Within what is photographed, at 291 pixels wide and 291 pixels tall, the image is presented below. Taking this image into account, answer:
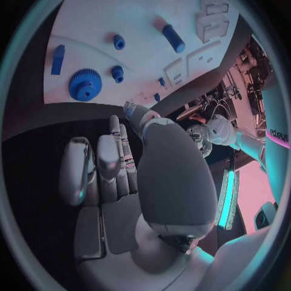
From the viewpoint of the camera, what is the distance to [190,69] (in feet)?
0.60

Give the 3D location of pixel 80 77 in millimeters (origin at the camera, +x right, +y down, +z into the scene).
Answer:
(-97, -85, 87)

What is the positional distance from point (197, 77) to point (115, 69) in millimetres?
320

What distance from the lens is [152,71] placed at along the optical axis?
164mm

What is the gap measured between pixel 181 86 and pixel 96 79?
0.32 meters

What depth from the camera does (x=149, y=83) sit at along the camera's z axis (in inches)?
8.22

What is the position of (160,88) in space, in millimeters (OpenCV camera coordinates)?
(59, -159, 253)

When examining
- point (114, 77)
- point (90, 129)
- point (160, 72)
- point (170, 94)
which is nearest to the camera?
point (114, 77)

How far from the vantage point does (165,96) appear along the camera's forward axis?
33.3 cm

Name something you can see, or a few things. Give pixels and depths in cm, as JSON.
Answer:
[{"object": "blue gear", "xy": [84, 83], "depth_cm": 9.7}]

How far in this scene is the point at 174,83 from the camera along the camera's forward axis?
23.6 cm

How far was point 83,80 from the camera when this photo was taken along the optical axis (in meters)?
0.09

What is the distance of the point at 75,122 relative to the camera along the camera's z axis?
0.648ft

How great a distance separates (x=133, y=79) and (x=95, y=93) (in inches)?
3.52

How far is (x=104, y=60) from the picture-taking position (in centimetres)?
9.4

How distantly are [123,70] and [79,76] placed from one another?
0.08 meters

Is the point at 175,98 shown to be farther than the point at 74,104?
Yes

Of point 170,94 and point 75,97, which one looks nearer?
point 75,97
